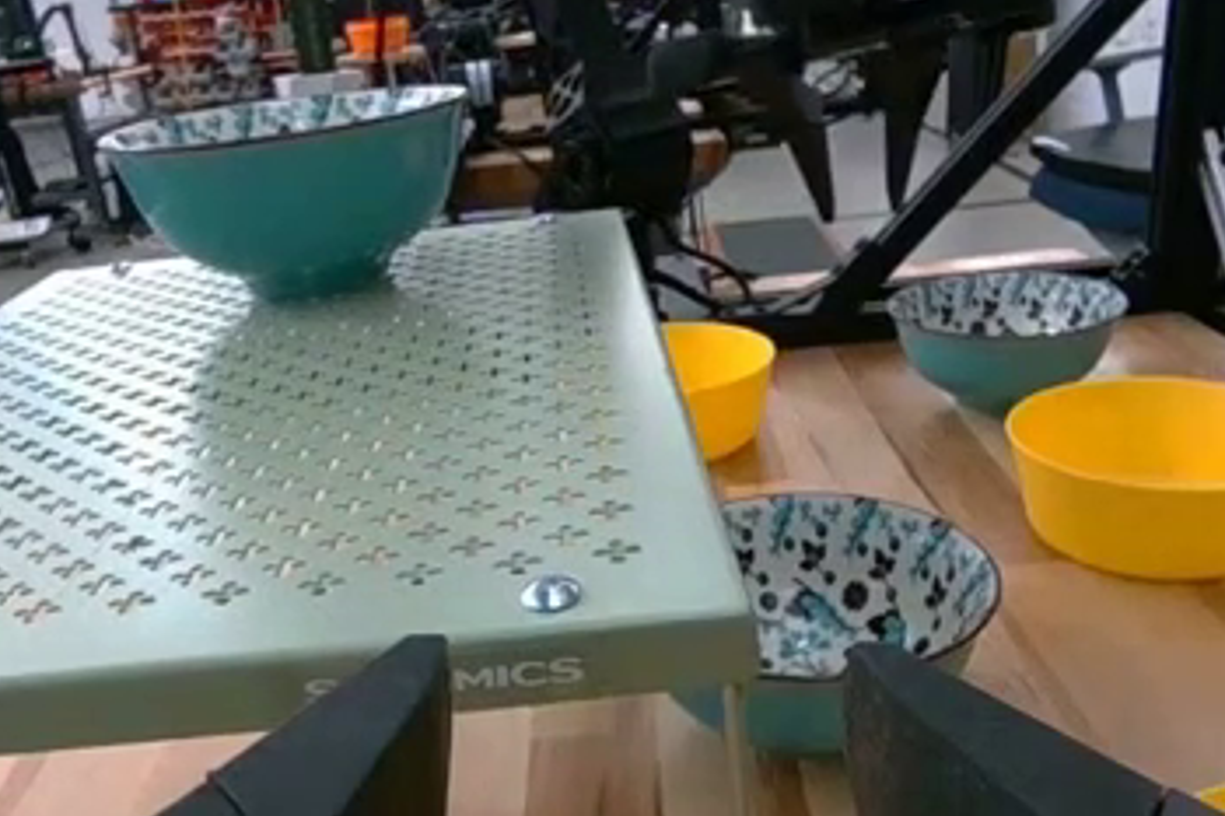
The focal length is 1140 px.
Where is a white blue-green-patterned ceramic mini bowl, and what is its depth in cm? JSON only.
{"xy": [288, 190], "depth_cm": 34.5}
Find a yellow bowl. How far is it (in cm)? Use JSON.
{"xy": [1160, 516], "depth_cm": 42.7}
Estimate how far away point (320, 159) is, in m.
0.340
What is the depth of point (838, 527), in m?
0.419
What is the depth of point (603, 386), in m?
0.263
